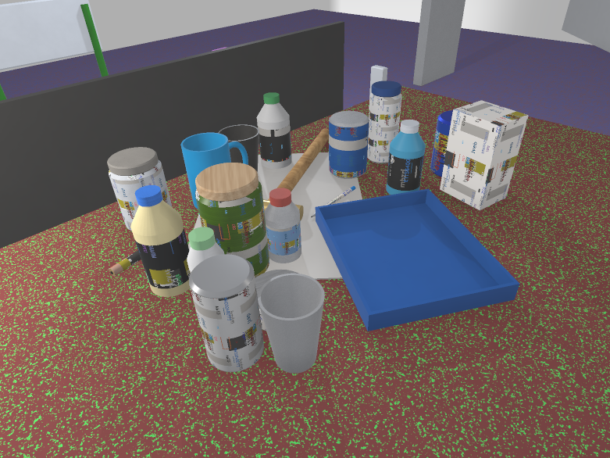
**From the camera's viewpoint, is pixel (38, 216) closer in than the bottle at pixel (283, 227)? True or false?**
false

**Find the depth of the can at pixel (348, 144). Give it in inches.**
31.1

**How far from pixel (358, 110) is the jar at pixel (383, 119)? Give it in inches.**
12.9

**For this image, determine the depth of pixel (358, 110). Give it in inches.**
44.7

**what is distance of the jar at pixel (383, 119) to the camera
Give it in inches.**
32.5

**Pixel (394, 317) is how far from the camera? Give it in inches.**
20.5

